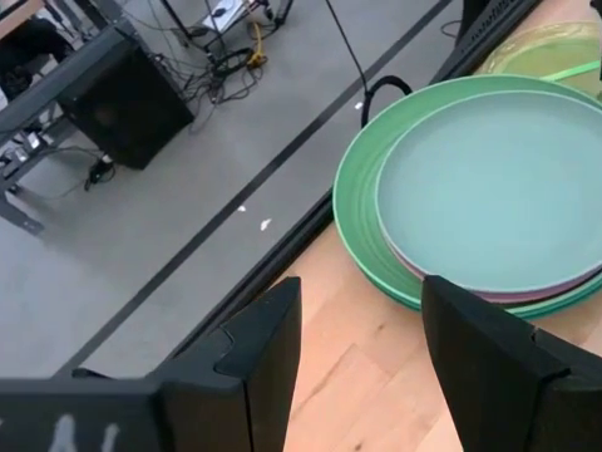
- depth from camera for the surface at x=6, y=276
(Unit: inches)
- Roughly 89.1 in from the viewpoint.
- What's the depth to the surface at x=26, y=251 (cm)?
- About 232.7 cm from the camera.
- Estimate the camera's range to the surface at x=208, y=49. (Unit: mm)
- 2684 mm, roughly.
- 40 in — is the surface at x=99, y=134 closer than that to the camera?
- No
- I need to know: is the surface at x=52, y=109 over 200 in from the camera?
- No
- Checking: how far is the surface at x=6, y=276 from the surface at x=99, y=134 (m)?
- That's roughly 0.932 m.
